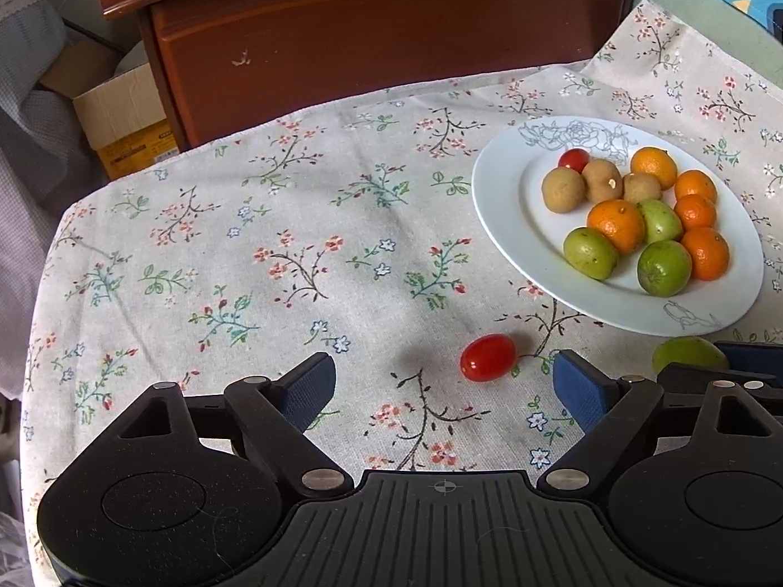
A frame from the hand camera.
The width of the loose cherry tomato is 27 mm.
In the comparison between the loose green fruit and the brown wooden cabinet, the closer to the camera is the loose green fruit.
The loose cherry tomato appears at a camera distance of 173 mm.
The distance between the lens and the white plate is 230 mm.
In camera coordinates, the cardboard box has a depth of 328 mm.
